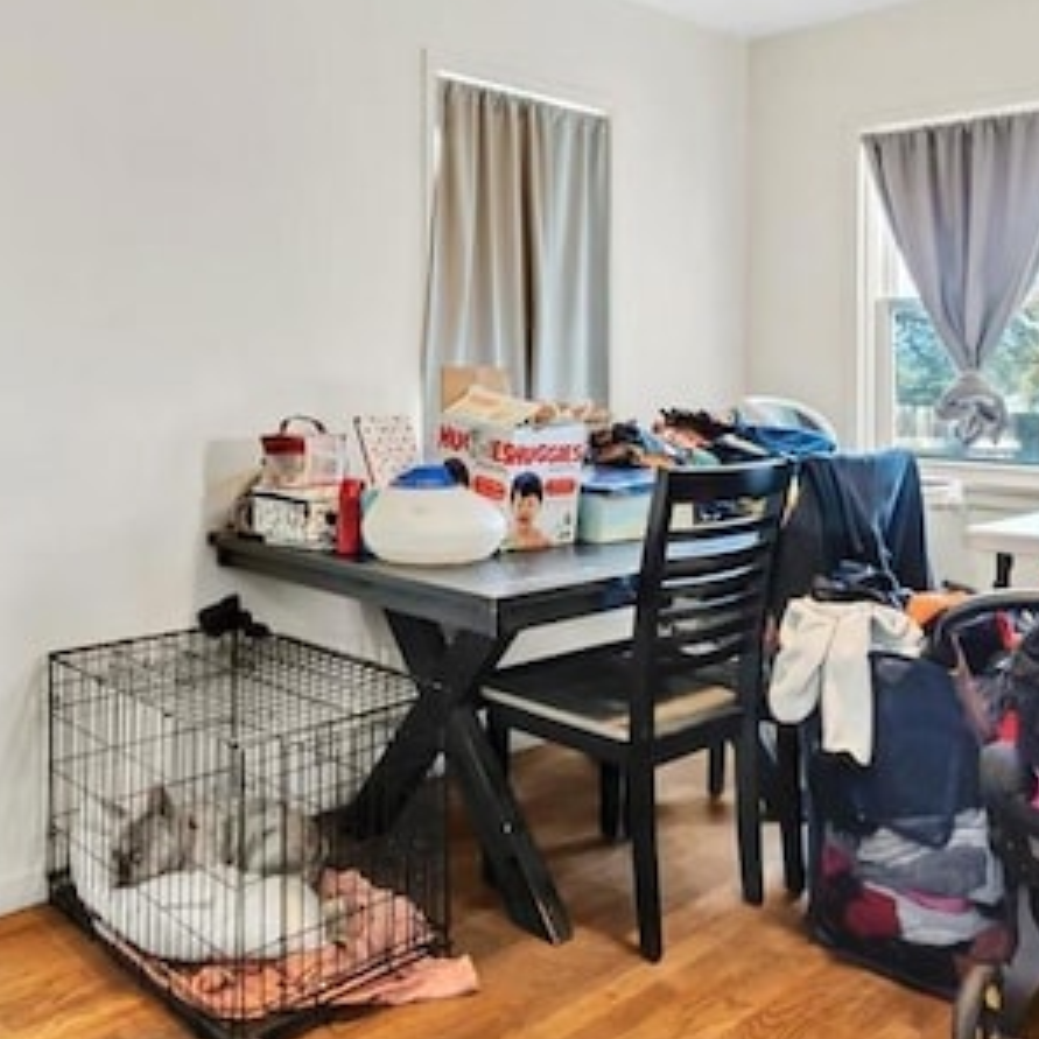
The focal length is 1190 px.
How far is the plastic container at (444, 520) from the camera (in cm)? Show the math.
Edge pixels: (361, 520), (508, 520)
True span: about 31.5 cm
Span in pixels = 508 - 361 = 147 px
Distance from the camera = focal length * true span / span in pixels = 1190 * 31.5 / 147 = 255.0 cm
